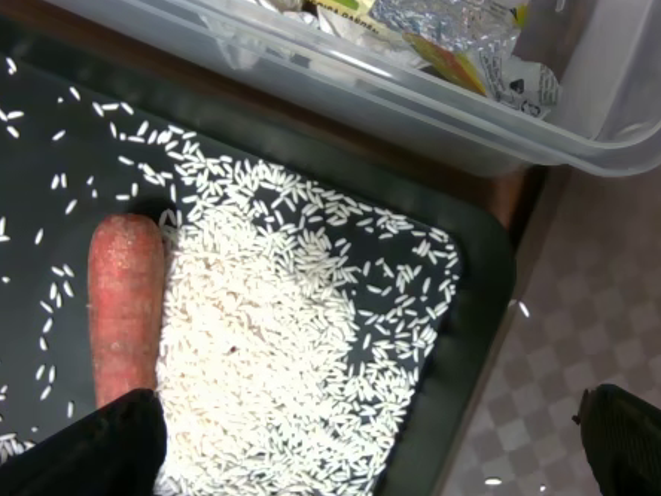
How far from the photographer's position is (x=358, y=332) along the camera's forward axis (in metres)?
0.209

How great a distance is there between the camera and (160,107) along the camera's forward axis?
21.2cm

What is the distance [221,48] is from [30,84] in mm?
93

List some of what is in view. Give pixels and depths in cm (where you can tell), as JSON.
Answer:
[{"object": "printed wrapper", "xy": [486, 33], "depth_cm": 18.5}, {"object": "black tray", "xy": [480, 316], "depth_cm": 20.6}, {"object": "rice", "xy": [277, 344], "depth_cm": 20.8}, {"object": "orange carrot", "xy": [125, 309], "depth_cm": 18.8}, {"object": "clear tub", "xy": [634, 107]}]

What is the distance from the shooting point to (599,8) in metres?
0.195

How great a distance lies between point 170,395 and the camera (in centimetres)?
20.4

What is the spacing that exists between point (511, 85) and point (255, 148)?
0.357 ft

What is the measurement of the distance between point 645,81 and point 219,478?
21.5 centimetres

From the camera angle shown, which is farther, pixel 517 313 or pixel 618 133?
pixel 517 313

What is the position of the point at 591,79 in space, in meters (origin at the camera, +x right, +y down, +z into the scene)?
(0.096, -0.061, 0.168)

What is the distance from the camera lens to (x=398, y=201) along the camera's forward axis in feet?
0.684

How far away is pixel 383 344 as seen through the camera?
0.209 meters

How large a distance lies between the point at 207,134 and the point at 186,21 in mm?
68

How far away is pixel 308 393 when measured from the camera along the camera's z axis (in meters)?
0.209

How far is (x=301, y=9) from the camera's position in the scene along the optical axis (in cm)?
18.4

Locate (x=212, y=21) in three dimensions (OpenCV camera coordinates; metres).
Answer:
(-0.031, -0.061, 0.132)

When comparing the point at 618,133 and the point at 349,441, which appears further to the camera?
the point at 349,441
